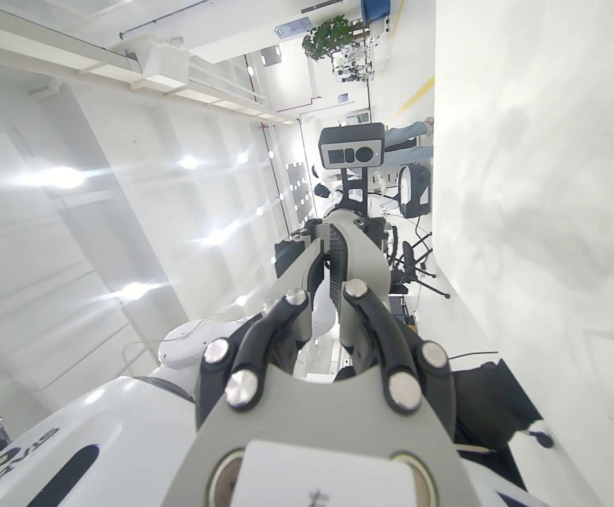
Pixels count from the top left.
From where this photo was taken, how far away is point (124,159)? Measured from the camera, point (124,159) is 3.916 meters away.
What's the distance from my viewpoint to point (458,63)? From the lens, point (458,63) is about 0.305 meters away.
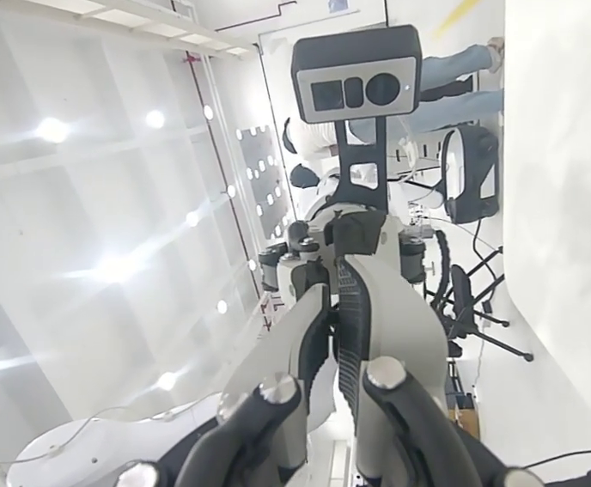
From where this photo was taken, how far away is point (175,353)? Measured from the camera, point (175,353) is 6.080 meters away.
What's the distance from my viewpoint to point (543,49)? From the lens, point (543,49) is about 0.320 meters away.
